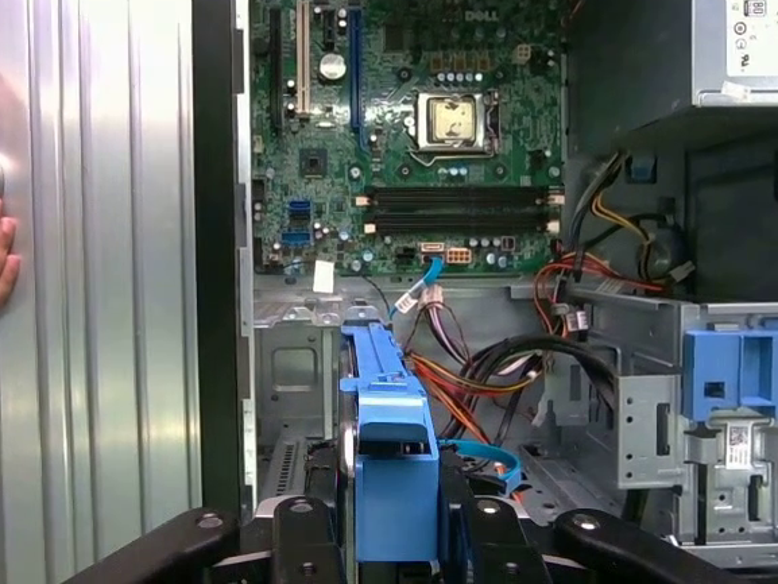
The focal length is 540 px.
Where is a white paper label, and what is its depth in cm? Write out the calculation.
Pixel: (739, 441)
Opposite edges: (738, 425), (738, 468)
Size in the image = 468 - 425 = 43 px
Actual size ≈ 2.3 cm
Distance = focal length · actual size / size in the image = 540 · 2.3 / 43 = 28.9 cm
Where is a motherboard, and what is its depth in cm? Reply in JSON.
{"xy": [406, 95], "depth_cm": 41.0}
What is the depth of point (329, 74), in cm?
40.3
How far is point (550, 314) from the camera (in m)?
0.413
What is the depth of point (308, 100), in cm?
39.8
